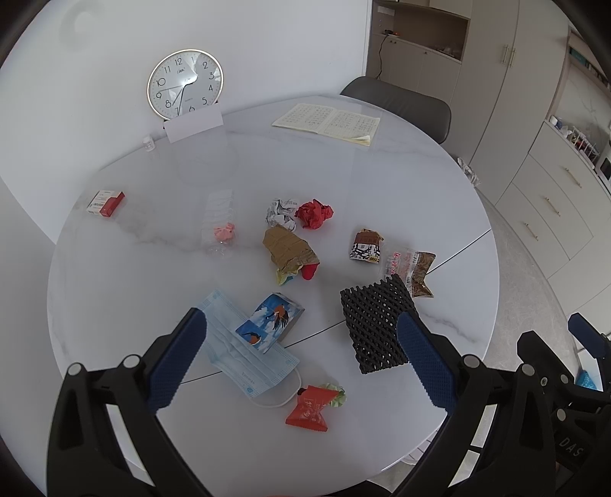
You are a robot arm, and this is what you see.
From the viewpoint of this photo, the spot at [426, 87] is 5 feet away.
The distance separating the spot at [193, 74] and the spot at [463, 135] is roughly 7 feet.
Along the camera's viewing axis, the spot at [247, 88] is 2 feet out.
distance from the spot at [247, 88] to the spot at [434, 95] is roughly 6 feet
